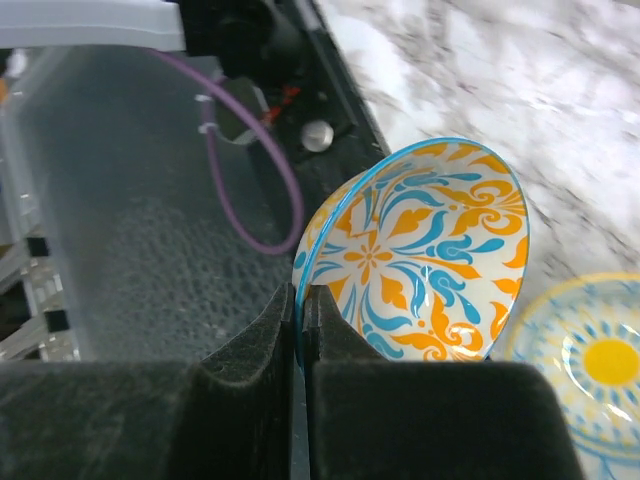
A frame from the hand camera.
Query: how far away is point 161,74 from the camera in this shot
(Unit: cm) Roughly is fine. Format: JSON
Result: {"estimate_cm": 47}
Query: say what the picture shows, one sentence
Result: A close-up from a gripper's camera showing its dark jaws pinching a decorated bowl, with another dish on a marble-look surface and a purple cable in the background.
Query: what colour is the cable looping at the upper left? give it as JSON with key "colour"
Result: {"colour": "purple"}
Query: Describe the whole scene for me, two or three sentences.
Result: A dark gripper is holding a patterned bowl by its rim, tilted up over the edge of a marble-look surface. Another patterned dish sits on that surface at the right. On the left, out of focus, there's a grey area with a purple cable and some dark equipment.
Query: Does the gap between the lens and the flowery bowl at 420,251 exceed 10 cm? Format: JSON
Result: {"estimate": true}
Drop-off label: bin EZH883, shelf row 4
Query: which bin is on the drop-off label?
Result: Bin EZH883
